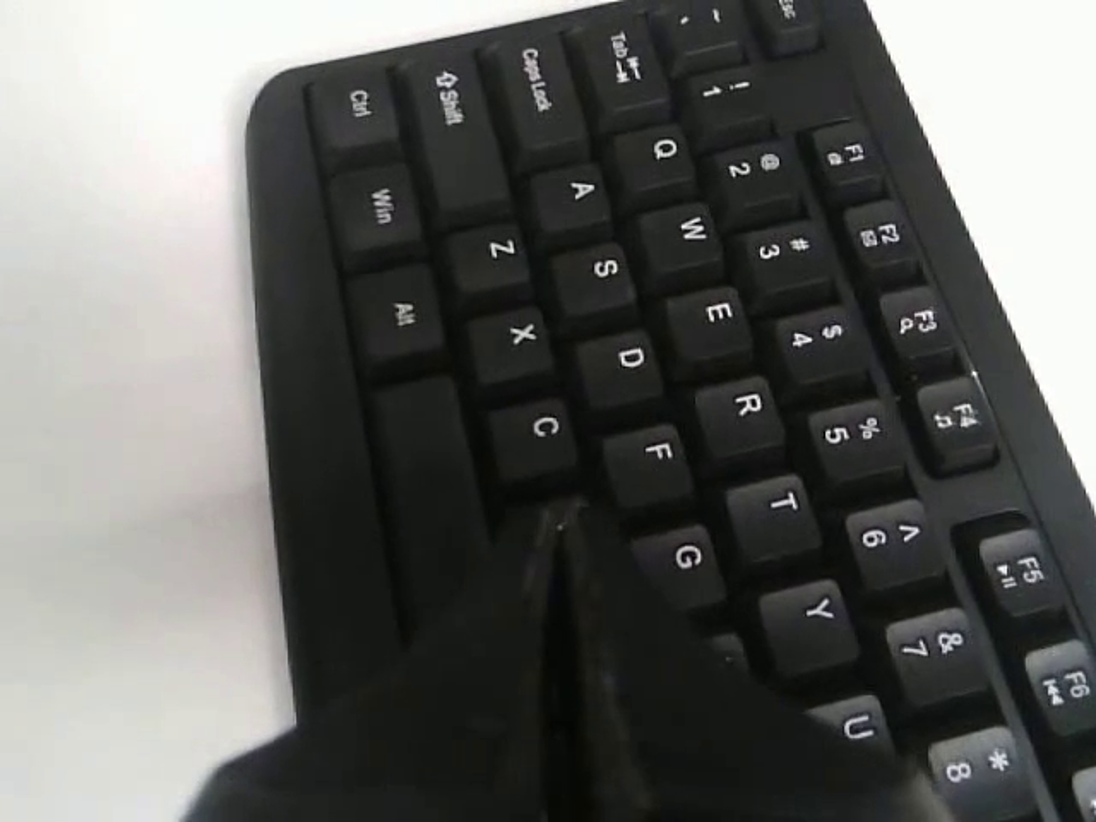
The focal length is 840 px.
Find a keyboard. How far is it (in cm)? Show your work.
Pixel: (629, 256)
Edge pixels: (266, 411), (1047, 411)
Size in pixels = 1047 − 266 = 781 px
Real size ≈ 14.6 cm
Distance from the camera = focal length × real size ÷ size in pixels = 840 × 14.6 ÷ 781 = 15.7 cm
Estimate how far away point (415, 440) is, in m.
0.155
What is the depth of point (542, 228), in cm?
16.7
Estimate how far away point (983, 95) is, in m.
0.201
